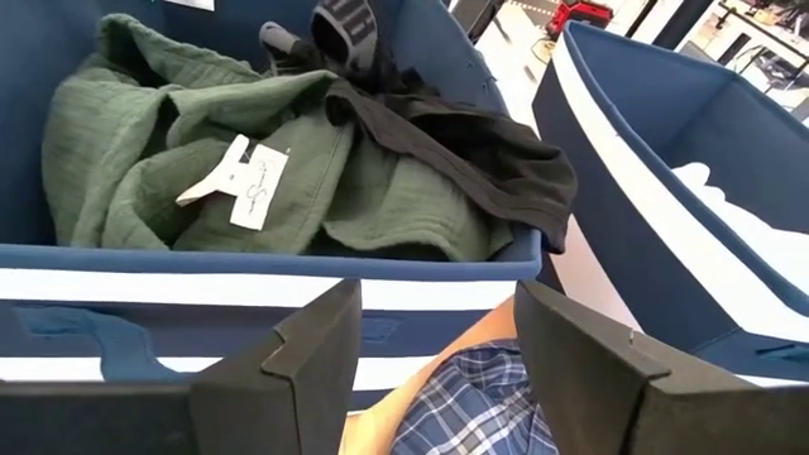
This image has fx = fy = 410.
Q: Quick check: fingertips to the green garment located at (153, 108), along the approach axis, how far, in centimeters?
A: Roughly 13.0 cm.
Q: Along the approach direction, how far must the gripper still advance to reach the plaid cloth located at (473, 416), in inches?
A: 6.4 in or so.
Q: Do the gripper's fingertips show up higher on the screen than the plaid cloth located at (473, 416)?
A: Yes.
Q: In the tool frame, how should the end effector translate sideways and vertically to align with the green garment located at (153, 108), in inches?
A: It's 5.7 in left and 1.5 in up in the gripper's frame.
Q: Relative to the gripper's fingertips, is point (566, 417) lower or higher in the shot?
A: Point (566, 417) is lower in the shot.
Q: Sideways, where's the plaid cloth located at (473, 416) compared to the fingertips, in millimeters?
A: 44 mm right.
